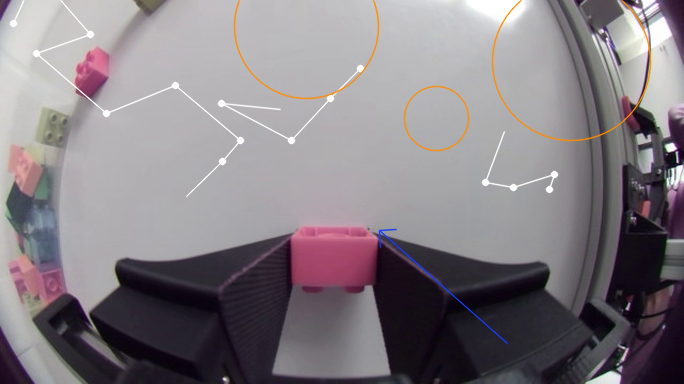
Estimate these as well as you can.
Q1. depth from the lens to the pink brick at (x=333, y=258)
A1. From where the picture was taken, the pink brick at (x=333, y=258) is about 8.4 cm away.

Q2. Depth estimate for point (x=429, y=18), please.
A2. In this image, the depth of point (x=429, y=18) is roughly 12.9 cm.

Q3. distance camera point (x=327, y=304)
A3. The distance between the lens and point (x=327, y=304) is 11.1 cm.

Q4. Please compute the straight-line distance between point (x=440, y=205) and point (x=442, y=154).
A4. Straight-line distance, point (x=440, y=205) to point (x=442, y=154): 2.7 cm.

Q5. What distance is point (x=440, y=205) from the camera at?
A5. The picture puts point (x=440, y=205) at a depth of 11.7 cm.

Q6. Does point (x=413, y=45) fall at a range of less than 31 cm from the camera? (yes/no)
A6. yes

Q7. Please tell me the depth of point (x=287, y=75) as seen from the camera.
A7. Along the camera's viewing axis, point (x=287, y=75) is 12.2 cm out.

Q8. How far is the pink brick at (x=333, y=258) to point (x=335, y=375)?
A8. Taking depth into account, the pink brick at (x=333, y=258) and point (x=335, y=375) are 9.2 cm apart.

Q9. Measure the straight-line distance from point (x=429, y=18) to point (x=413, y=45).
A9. The distance from point (x=429, y=18) to point (x=413, y=45) is 3.1 cm.

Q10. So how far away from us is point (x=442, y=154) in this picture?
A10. The distance from the camera to point (x=442, y=154) is 12.0 cm.

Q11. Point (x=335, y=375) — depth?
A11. The camera is separated from point (x=335, y=375) by 10.7 cm.

